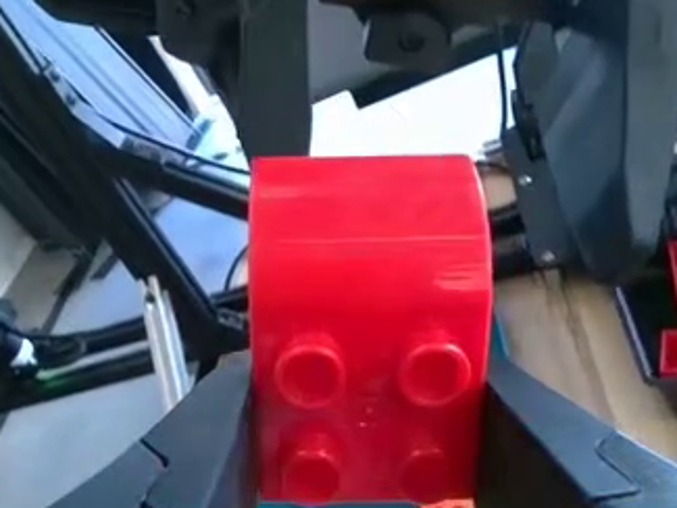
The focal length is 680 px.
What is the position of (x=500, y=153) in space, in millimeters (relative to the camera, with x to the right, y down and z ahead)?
(156, -98, 668)

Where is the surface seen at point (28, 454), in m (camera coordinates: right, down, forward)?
(-0.942, 0.610, 1.966)

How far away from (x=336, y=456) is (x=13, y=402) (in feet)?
2.306

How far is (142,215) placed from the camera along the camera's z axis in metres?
0.536

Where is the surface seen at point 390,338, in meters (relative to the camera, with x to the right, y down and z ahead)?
(0.007, 0.011, 0.089)

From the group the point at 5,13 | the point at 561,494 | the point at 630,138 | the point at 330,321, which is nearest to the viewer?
the point at 561,494

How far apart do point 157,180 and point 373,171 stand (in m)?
0.438

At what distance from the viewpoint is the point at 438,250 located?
0.088 metres

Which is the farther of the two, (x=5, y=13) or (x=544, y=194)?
(x=544, y=194)

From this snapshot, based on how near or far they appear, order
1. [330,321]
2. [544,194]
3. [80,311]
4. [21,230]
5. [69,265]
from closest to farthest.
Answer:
[330,321]
[544,194]
[80,311]
[69,265]
[21,230]

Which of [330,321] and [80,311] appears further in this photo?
[80,311]

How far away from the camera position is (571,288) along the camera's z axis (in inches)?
20.46

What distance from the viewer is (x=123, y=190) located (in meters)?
0.517

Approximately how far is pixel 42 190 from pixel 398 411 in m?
3.106

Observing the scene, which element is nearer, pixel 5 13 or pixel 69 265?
pixel 5 13

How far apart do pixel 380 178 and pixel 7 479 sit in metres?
2.179

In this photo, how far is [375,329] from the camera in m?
0.089

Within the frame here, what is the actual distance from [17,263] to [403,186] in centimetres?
336.0

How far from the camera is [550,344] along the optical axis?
0.487m

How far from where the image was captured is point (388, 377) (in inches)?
3.57

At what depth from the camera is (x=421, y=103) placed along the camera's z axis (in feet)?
2.731

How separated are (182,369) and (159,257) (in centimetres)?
9.7

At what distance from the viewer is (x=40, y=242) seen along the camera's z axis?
316.6 cm
